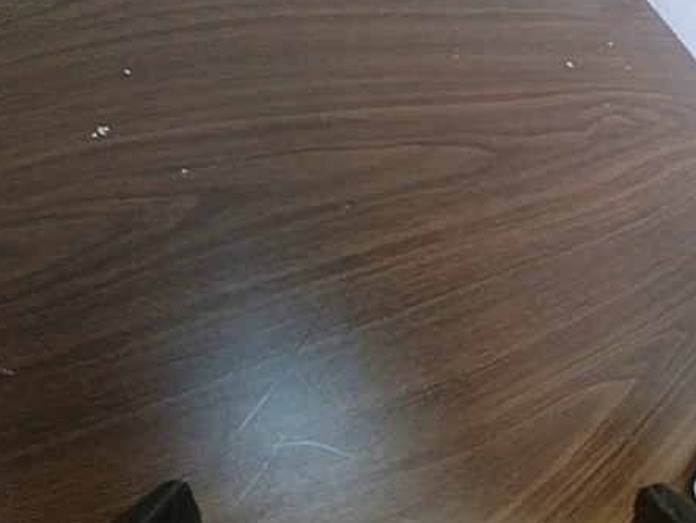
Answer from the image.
The depth of the surface at column 297, row 182 is thirty centimetres.
In camera coordinates, the surface at column 384, row 432 has a depth of twenty-five centimetres.
The distance between the lens and the surface at column 578, row 438 is twenty-eight centimetres.
The distance from the camera to the surface at column 102, row 380 comes out to twenty-two centimetres.
